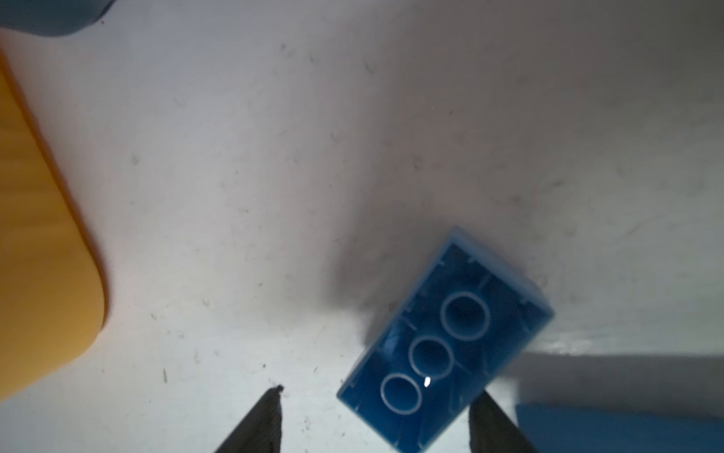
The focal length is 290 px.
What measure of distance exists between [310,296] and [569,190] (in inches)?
3.85

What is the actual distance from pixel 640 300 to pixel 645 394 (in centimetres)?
2.9

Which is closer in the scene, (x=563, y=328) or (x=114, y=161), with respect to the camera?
(x=563, y=328)

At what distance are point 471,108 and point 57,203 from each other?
0.639 ft

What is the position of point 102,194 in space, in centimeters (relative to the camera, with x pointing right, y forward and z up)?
(-12.8, 15.3, 1.5)

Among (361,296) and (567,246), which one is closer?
(567,246)

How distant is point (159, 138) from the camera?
5.26 inches

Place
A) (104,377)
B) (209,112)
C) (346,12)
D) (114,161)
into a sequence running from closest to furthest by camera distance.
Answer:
(346,12)
(209,112)
(114,161)
(104,377)

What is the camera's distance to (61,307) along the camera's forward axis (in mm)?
142

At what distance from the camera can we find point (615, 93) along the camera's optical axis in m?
0.077

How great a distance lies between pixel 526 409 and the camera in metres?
0.095

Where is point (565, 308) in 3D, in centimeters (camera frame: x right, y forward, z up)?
(6.5, 9.0, -2.5)

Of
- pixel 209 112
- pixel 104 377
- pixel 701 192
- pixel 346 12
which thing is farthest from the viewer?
pixel 104 377

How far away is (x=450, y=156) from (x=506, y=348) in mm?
55

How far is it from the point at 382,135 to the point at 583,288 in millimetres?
78

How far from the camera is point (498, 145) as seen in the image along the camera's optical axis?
0.088m

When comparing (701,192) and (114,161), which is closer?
(701,192)

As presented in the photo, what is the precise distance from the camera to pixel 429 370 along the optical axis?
85 millimetres

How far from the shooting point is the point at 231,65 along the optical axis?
115 millimetres

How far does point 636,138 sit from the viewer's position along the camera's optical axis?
0.250 feet

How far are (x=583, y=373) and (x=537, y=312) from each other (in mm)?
39

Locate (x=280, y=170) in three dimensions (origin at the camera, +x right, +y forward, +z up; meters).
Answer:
(-0.031, 0.116, 0.020)

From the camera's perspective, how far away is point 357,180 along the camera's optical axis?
106mm
